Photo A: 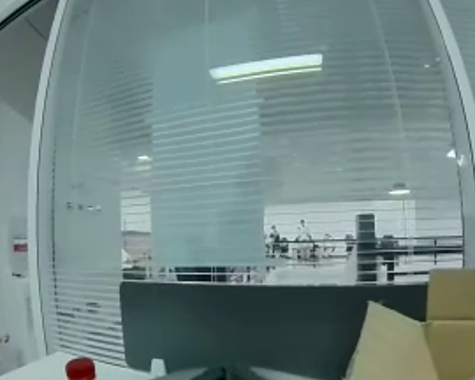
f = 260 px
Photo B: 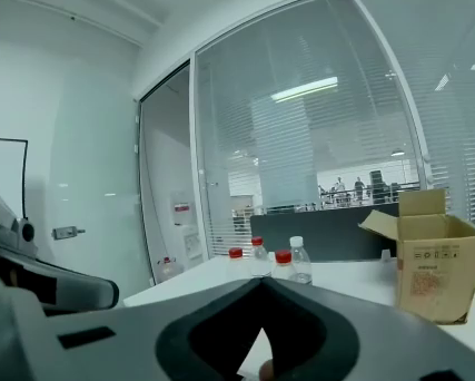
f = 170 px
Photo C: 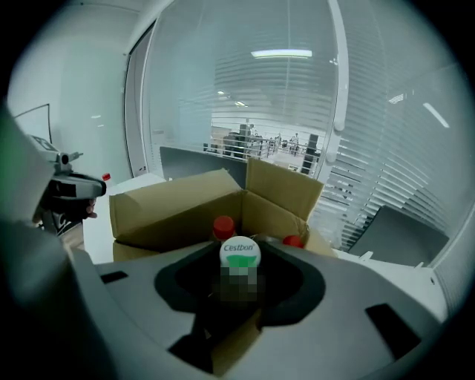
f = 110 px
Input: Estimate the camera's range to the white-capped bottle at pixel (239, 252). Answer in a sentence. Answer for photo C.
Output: The distance from the camera to the white-capped bottle at pixel (239, 252) is 8.4 cm.
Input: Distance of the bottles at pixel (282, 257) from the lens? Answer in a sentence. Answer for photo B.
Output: The range from the camera to the bottles at pixel (282, 257) is 30.6 cm.
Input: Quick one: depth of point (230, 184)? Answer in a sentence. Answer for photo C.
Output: The camera's distance to point (230, 184) comes out to 30.5 cm.
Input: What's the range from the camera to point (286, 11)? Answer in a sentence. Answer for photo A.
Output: Point (286, 11) lies at roughly 69.7 cm from the camera.
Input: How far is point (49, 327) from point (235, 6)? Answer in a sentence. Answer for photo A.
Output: distance from point (49, 327) to point (235, 6) is roughly 118.1 cm
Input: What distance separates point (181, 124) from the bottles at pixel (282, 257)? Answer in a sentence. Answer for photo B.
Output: The bottles at pixel (282, 257) lie at a distance from point (181, 124) of about 275.5 cm.
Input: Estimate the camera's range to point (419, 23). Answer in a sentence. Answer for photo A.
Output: The range from the camera to point (419, 23) is 60.0 cm.
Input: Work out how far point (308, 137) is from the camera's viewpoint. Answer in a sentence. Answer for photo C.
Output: Looking through the camera, point (308, 137) is about 31.8 cm away.
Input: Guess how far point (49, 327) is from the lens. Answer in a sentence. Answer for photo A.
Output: Relative to the camera, point (49, 327) sits at a depth of 69.7 cm.
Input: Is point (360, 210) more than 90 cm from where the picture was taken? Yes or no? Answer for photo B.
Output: no
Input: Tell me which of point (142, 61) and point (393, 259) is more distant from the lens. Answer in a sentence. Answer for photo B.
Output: Ranking point (142, 61) and point (393, 259) by depth, the farther comes out as point (142, 61).
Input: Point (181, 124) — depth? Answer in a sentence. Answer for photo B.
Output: Point (181, 124) lies at roughly 258.6 cm from the camera.
